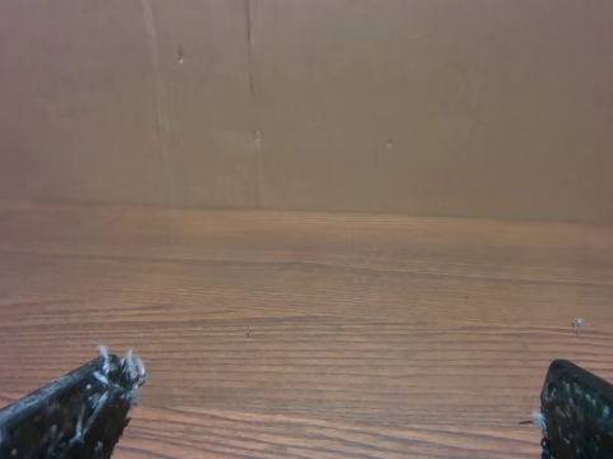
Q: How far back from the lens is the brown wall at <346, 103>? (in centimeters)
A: roughly 57.2 cm
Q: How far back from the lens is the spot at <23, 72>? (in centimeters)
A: roughly 63.2 cm
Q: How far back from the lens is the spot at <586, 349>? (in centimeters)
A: roughly 34.7 cm
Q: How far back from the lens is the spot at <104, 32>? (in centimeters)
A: roughly 58.8 cm
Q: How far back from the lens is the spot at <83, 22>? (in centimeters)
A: roughly 58.7 cm
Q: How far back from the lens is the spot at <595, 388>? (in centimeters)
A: roughly 7.2 cm
